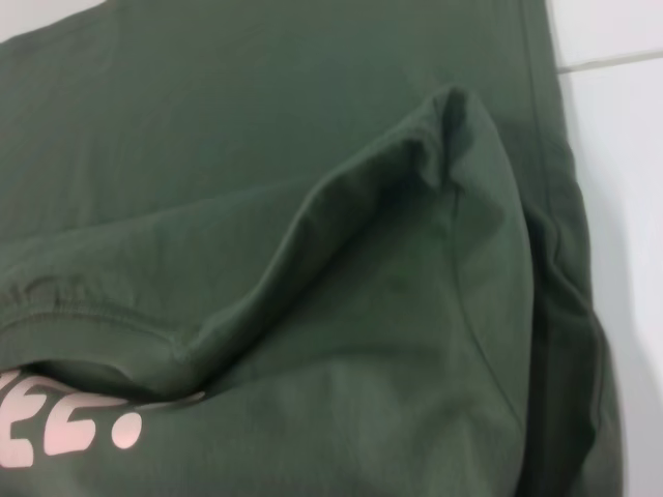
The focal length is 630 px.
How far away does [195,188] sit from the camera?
353 millimetres

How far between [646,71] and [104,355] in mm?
289

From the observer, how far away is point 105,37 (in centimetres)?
47.2

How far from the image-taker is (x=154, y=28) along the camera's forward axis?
17.82 inches

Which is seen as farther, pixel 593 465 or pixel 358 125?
pixel 358 125

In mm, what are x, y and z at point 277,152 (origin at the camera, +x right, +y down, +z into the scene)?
(-33, -54, 344)

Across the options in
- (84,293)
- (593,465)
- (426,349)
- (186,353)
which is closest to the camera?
(593,465)

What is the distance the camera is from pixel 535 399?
22.9 cm

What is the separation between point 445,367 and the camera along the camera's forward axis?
24.5cm

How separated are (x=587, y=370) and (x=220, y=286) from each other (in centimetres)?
17.2

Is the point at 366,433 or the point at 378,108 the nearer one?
the point at 366,433

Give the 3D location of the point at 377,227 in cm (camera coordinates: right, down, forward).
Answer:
(1.9, -1.1, 29.0)

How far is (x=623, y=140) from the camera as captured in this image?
0.268m

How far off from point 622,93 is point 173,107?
0.850 ft

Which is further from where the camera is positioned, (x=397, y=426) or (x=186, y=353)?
(x=186, y=353)

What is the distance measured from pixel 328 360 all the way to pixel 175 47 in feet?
0.886

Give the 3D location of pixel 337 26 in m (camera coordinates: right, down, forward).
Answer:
(0.000, -0.134, 0.377)

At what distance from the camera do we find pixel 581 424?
0.219 m

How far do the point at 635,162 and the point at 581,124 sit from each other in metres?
0.030

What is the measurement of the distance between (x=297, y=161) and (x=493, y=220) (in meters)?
0.118

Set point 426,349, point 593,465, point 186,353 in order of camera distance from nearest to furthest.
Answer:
1. point 593,465
2. point 426,349
3. point 186,353

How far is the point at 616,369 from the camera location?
226 mm

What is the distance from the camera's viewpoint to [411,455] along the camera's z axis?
231 mm
